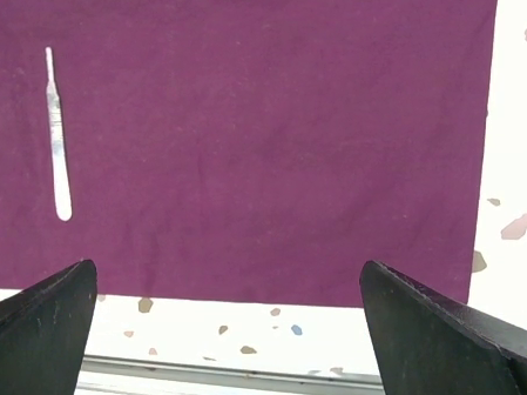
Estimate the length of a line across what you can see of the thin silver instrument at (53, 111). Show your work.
Actual size ≈ 12.6 cm
Edge pixels: (47, 47), (65, 220)
Size in the image = √((65 - 47)² + (220 - 47)²) = 174 px
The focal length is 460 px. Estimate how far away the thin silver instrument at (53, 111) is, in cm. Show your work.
Depth = focal length × actual size / size in the image = 460 × 12.6 / 174 = 33.3 cm
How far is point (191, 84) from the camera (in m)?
0.306
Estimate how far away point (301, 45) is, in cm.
28.6
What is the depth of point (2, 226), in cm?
36.9
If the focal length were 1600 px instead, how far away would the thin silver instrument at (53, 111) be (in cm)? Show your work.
Depth = focal length × actual size / size in the image = 1600 × 12.6 / 174 = 115.9 cm
